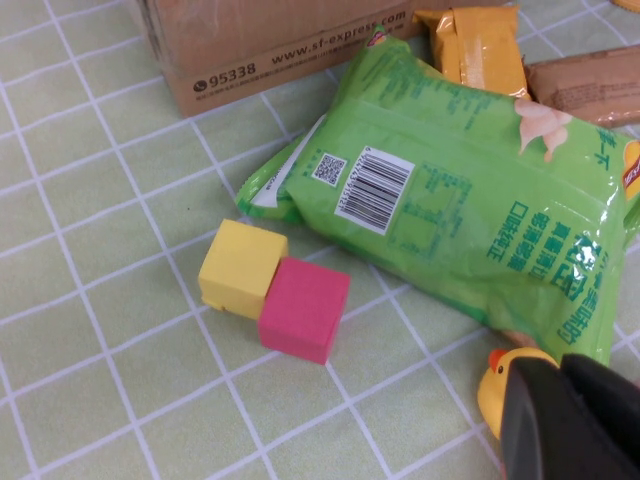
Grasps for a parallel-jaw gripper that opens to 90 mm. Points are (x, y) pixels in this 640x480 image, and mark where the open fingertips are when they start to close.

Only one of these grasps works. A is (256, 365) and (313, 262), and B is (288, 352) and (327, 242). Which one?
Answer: A

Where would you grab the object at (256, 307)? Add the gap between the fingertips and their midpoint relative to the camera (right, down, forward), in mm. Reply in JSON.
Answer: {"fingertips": [[248, 361], [299, 246]], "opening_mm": 72, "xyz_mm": [-22, 29, 326]}

